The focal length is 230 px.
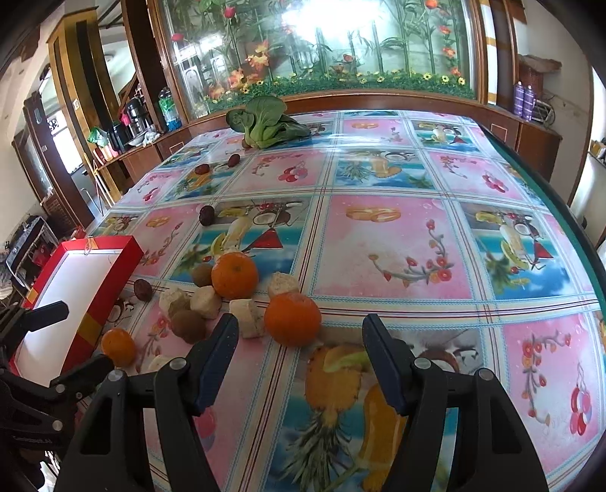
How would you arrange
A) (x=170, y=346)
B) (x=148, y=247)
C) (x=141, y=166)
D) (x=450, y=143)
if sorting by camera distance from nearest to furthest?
(x=170, y=346)
(x=148, y=247)
(x=450, y=143)
(x=141, y=166)

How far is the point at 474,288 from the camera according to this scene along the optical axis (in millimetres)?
141

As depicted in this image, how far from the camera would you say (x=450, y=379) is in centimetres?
6.1

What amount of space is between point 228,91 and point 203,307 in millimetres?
1393

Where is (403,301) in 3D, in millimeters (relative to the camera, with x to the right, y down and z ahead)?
(72, 32, 149)

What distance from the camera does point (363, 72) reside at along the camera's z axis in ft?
2.974

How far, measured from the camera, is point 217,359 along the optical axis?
0.262 feet

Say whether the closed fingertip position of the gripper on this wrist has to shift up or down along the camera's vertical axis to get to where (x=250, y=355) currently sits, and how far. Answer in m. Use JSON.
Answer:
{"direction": "down", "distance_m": 0.028}

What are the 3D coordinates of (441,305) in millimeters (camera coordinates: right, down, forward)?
(99, 35, 139)

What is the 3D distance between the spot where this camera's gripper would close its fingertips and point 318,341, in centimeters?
2.4

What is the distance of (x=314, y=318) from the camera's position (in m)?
0.131

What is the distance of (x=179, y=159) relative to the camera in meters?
0.483

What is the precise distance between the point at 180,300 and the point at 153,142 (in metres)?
1.487

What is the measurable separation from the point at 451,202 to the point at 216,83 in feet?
4.719

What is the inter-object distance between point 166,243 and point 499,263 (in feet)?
1.151

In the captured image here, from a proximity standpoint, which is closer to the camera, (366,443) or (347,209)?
(366,443)

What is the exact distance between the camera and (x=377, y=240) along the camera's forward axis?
192 millimetres

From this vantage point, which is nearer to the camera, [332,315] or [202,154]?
[332,315]

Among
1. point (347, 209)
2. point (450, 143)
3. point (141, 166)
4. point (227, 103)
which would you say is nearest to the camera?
point (347, 209)

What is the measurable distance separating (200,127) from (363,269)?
1464mm

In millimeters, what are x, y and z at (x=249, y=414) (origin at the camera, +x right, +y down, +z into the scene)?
(-30, 94, 112)

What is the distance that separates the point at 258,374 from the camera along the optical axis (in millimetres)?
131

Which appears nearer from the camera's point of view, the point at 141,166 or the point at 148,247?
the point at 148,247

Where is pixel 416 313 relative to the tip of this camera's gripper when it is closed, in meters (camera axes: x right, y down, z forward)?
(0.077, 0.002, 0.011)

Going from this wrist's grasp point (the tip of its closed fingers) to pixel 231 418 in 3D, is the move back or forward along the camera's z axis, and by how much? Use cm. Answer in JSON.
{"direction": "back", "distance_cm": 1.8}

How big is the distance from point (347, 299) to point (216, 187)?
0.264 m

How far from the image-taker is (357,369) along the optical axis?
0.123m
